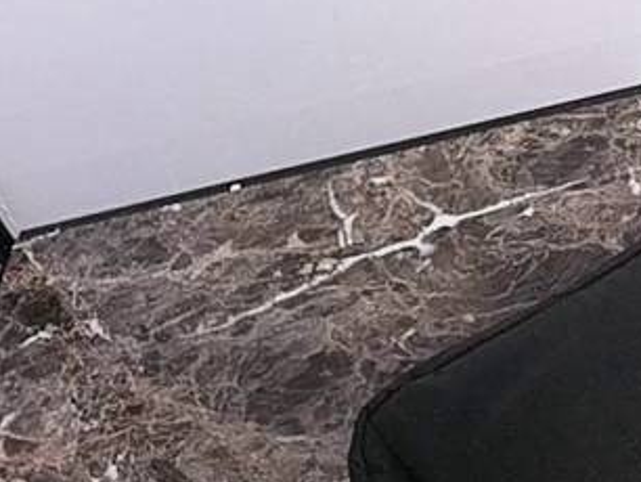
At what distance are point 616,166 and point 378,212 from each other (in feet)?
0.573

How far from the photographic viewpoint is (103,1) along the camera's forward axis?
487 mm

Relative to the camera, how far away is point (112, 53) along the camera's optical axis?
0.517 metres

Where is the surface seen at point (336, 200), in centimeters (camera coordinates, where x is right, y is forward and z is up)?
(1.2, 53.2, 3.0)

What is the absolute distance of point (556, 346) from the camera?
0.278 meters

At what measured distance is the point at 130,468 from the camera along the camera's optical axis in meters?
0.408

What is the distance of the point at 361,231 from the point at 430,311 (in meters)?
0.090

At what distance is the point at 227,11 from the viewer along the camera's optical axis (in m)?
0.500

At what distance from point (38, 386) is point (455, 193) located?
12.77 inches

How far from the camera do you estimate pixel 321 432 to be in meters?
0.397

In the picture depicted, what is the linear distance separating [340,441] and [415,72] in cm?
29.0

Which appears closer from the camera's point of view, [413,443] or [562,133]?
[413,443]

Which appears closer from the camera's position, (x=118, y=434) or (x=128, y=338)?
(x=118, y=434)

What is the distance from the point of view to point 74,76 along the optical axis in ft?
1.738

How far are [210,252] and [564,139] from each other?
0.907ft

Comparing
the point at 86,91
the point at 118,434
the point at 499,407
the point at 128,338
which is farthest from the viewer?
the point at 86,91

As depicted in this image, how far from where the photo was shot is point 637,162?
0.477 m

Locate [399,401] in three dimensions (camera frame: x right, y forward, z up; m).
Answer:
(0.031, 0.282, -0.064)

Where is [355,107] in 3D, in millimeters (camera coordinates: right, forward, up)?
(27, 558, 104)

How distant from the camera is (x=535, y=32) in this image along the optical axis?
520mm

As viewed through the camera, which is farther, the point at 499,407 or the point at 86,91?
the point at 86,91

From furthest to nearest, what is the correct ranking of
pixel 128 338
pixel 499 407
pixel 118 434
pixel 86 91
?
pixel 86 91 > pixel 128 338 > pixel 118 434 > pixel 499 407

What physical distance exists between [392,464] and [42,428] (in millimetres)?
278
